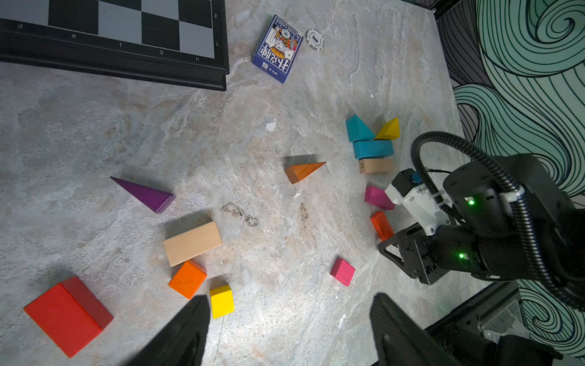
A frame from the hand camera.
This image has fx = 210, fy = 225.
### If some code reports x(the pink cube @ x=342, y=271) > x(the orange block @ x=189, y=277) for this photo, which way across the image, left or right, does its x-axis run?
right

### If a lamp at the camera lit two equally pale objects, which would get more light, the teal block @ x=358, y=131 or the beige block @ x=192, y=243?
the beige block

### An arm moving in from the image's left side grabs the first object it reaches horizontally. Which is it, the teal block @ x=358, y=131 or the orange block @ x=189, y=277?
the orange block

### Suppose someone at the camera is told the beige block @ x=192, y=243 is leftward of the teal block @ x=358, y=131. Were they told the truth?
yes

